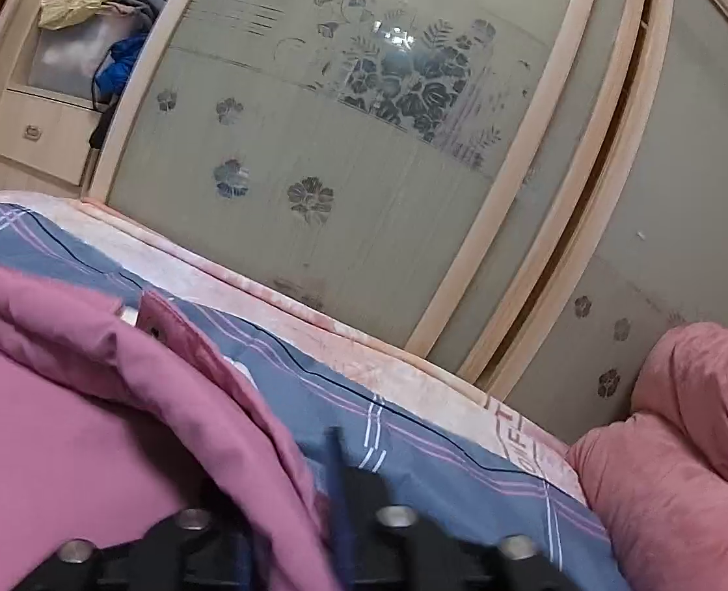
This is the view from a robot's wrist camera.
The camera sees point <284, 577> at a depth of 61 mm.
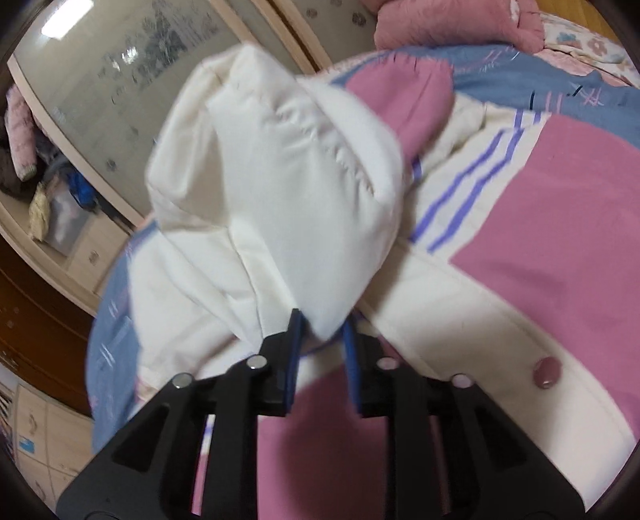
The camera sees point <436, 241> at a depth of 142 mm.
